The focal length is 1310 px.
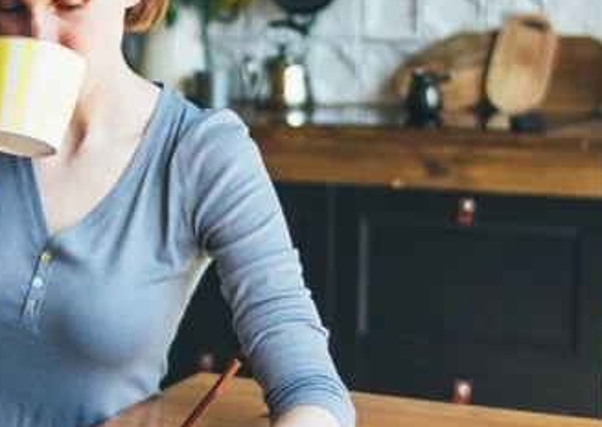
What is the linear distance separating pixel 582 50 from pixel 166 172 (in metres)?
2.08

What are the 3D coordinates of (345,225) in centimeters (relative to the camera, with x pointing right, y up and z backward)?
(10, -3, -300)

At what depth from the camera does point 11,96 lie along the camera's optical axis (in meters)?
1.22

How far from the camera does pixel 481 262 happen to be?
9.57ft

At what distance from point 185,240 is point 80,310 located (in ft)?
0.50

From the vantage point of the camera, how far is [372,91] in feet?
11.9

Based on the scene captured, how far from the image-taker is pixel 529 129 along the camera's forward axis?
2835mm

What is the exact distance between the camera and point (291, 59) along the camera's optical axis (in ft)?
11.6

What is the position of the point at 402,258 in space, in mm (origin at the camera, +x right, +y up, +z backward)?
(227, -102, -2980)

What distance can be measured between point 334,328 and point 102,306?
1.57 metres

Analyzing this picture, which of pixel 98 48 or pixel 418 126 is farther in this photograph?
pixel 418 126

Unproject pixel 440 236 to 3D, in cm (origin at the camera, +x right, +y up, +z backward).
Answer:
(31, -5, -294)

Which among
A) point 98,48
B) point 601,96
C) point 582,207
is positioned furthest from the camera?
point 601,96

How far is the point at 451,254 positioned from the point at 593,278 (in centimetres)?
31

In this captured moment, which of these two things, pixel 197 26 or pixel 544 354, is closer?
pixel 544 354

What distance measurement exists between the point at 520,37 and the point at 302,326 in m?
2.16

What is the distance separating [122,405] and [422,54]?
7.17 ft

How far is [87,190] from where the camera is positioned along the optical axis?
1.57 metres

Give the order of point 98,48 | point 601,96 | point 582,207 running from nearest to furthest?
1. point 98,48
2. point 582,207
3. point 601,96

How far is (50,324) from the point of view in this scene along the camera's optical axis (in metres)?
1.50

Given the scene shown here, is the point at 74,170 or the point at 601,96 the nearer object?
the point at 74,170

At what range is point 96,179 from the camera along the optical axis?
5.17ft

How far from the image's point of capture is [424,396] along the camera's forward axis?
9.74 ft
